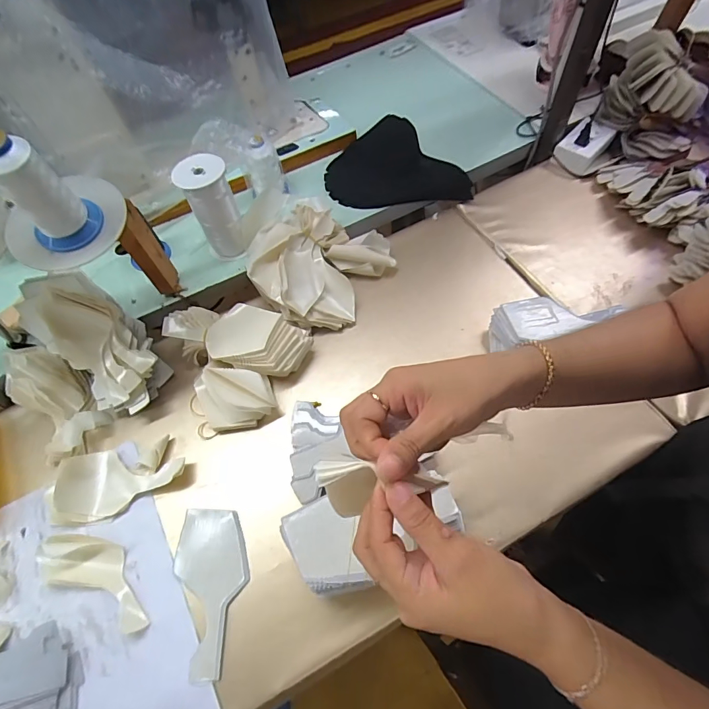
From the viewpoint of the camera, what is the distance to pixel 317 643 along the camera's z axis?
472 millimetres

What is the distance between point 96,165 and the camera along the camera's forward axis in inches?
27.91

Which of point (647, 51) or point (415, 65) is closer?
point (647, 51)

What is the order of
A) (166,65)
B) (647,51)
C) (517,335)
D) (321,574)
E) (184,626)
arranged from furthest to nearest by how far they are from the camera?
(647,51) > (166,65) > (517,335) > (184,626) > (321,574)

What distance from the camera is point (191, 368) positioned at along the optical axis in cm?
64.9

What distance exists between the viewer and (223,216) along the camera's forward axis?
66.4 cm

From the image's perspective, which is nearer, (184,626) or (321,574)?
(321,574)

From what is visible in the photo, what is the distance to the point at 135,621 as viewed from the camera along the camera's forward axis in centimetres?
48.2

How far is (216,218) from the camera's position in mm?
657

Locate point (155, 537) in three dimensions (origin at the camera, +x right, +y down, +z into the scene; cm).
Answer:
(-26.2, 24.1, 53.9)

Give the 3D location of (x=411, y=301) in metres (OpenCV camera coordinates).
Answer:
(0.099, -0.092, 0.707)

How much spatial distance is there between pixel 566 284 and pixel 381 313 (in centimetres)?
31.0

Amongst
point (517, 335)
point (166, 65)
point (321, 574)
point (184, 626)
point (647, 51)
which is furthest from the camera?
point (647, 51)

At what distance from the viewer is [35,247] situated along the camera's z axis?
17.28 inches

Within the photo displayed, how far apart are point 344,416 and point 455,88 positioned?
0.987 metres

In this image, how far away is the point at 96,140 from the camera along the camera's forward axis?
0.684 metres

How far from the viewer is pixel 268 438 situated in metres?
0.601

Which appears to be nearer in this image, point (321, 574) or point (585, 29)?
point (321, 574)

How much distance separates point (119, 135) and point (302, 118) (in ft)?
1.181

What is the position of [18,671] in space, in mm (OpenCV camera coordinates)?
(-372, 351, 454)

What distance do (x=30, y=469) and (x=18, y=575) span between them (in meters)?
0.144

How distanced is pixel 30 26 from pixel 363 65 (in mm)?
687

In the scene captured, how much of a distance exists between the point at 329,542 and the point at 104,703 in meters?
0.314
